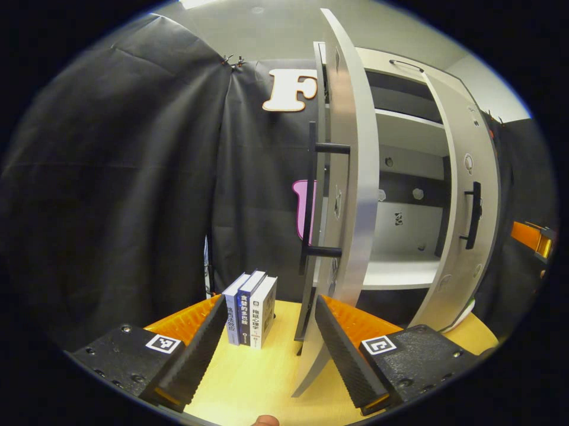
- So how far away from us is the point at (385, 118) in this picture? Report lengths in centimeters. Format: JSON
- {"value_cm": 36.5}
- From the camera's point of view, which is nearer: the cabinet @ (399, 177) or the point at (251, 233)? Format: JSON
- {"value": "cabinet @ (399, 177)"}
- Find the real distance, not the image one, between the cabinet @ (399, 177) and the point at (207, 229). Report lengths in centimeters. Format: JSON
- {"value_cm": 75.5}
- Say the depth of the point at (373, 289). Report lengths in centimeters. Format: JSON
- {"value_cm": 35.8}
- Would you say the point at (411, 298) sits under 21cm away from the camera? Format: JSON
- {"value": false}
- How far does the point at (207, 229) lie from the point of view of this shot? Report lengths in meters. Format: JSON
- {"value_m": 0.692}
